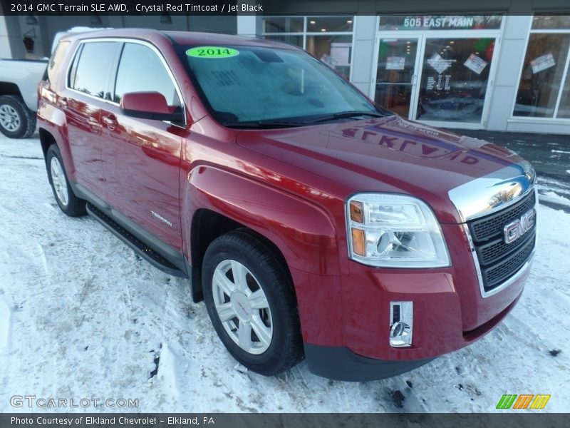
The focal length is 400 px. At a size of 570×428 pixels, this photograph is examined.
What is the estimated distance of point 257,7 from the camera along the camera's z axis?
11.1 m

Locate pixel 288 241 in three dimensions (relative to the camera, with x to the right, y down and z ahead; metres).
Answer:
(0.01, 0.12, 1.79)

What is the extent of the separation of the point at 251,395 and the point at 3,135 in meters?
9.41

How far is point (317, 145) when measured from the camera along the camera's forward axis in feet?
6.77

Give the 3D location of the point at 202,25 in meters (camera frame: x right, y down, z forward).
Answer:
(-2.93, -6.72, 14.10)

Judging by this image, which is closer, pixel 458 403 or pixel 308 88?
pixel 458 403

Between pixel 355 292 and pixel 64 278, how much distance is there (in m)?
2.53

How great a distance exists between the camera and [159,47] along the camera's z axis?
265cm

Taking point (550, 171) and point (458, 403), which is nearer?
point (458, 403)

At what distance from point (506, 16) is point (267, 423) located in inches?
444

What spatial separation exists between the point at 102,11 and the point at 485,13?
1305 centimetres

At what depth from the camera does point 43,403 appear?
2.04 meters

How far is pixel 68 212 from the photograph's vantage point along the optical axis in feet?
14.3

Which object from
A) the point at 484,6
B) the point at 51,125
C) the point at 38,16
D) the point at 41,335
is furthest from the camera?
the point at 38,16

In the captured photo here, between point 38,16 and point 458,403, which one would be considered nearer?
point 458,403

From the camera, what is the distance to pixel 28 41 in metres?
15.4

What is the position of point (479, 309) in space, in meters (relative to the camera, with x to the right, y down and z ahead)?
(0.89, 0.44, 1.81)

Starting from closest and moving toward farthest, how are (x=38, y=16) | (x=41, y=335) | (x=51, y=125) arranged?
(x=41, y=335), (x=51, y=125), (x=38, y=16)

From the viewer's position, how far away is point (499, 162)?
6.99 ft

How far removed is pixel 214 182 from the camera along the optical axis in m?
2.13

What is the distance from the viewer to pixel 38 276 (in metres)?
3.17

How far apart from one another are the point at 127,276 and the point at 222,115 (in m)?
1.67

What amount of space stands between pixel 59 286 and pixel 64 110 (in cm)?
180
